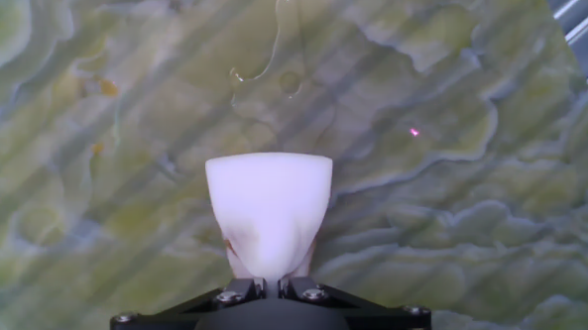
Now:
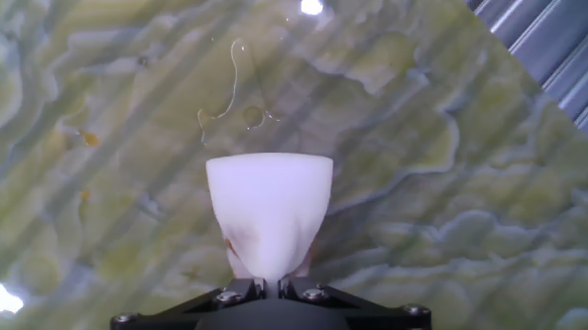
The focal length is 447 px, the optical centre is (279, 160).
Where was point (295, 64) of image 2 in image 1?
[345, 29]
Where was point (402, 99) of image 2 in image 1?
[448, 81]
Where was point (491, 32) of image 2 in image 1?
[554, 18]
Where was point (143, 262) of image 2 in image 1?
[156, 222]
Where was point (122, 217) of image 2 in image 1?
[137, 175]
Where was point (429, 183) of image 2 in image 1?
[456, 171]
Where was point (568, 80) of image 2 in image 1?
out of view
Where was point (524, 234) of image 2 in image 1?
[531, 226]
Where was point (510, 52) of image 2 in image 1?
[567, 42]
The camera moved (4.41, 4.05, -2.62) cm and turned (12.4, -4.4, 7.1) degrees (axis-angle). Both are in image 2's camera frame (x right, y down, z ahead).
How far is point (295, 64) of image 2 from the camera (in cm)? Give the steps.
Same point in image 1: (345, 29)
Lens distortion: small
Corrected for the turn = (345, 29) rotated by (-12.4, 4.4, -7.1) degrees = (367, 119)
Parallax in x = 367 - 295 = 72 px
Pixels from centre = 367 - 279 = 88 px
Depth = (focal length * move right - pixels from centre * move ahead) / parallax = (447 * 4.41 - 88 * (-2.62)) / 72 = (1971.27 - (-230.56)) / 72 = 2201.83 / 72 = 30.6 cm
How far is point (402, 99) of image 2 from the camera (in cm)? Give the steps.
Same point in image 1: (448, 81)
Lens distortion: small
Corrected for the turn = (448, 81) rotated by (-12.4, 4.4, -7.1) degrees = (479, 155)
Parallax in x = 479 - 402 = 77 px
Pixels from centre = 479 - 279 = 200 px
Depth = (focal length * move right - pixels from centre * move ahead) / parallax = (447 * 4.41 - 200 * (-2.62)) / 77 = (1971.27 - (-524)) / 77 = 2495.27 / 77 = 32.4 cm
